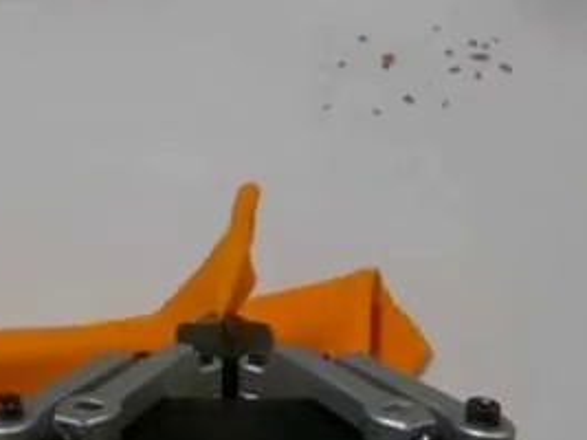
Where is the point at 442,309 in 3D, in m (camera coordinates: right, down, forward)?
(0.064, 0.038, 0.333)

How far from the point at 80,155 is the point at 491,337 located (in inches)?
10.00

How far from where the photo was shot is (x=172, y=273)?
1.176ft

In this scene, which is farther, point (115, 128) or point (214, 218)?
point (115, 128)

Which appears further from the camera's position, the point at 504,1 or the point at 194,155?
the point at 504,1

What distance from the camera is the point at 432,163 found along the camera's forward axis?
397 millimetres

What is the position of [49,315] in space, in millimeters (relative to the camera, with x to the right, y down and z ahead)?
(-120, 47, 345)

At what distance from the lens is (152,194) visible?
1.312ft

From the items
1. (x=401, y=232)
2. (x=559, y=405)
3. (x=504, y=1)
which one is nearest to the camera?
(x=559, y=405)

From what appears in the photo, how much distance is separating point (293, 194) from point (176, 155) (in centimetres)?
7.9

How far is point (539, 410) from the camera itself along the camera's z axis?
298mm

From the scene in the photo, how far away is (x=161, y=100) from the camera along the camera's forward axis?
0.462 metres

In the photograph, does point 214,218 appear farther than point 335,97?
No

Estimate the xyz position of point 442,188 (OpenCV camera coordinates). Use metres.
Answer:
(0.075, -0.017, 0.384)

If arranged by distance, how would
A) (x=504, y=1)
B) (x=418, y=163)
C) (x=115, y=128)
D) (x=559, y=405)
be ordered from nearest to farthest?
(x=559, y=405)
(x=418, y=163)
(x=115, y=128)
(x=504, y=1)

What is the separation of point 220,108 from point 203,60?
59 mm

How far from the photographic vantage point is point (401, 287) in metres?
0.342

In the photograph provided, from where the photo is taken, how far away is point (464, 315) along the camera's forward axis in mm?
330

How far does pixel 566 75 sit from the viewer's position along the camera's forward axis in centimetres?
43.7

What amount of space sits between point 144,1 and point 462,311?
0.364m

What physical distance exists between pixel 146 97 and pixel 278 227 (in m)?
0.151

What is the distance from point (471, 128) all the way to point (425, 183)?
50 mm

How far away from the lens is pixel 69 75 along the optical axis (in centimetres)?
49.2
